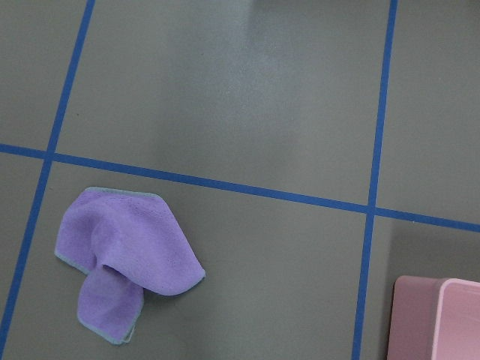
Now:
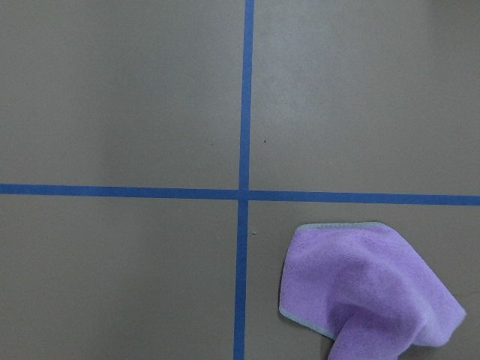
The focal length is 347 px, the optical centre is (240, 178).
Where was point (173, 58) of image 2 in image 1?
[16, 33]
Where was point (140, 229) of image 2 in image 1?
out of view
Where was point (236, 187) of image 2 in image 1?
[44, 149]
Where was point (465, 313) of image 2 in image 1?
[204, 275]
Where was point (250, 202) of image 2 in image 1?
[53, 162]
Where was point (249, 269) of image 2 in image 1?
[40, 216]
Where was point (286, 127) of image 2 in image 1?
[98, 106]
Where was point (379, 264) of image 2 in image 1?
[108, 220]
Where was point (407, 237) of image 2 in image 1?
[177, 209]
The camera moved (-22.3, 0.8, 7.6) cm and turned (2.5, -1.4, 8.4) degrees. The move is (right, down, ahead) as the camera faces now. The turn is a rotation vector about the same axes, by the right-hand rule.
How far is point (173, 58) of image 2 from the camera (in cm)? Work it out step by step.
Same point in image 1: (16, 33)
Lens distortion: small
Without the rotation = (16, 33) rotated by (-2.5, 1.4, -8.4) degrees = (14, 85)
Disparity in x = 14 - 173 = -159 px
Pixels from centre = 14 - 240 = -226 px
Depth = (focal length * move right - pixels from centre * move ahead) / disparity = (347 * (-22.3) - (-226) * 7.6) / (-159) = (-7738.1 - (-1717.6)) / (-159) = -6020.5 / (-159) = 37.9 cm
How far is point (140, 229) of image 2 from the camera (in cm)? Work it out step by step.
Same point in image 1: out of view, so can't triangulate
Depth by eye: about 33.8 cm
